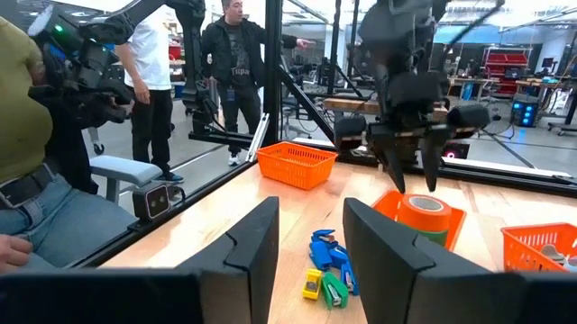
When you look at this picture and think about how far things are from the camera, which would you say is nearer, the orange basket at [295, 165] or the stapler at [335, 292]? The stapler, it seems.
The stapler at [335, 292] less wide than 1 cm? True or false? False.
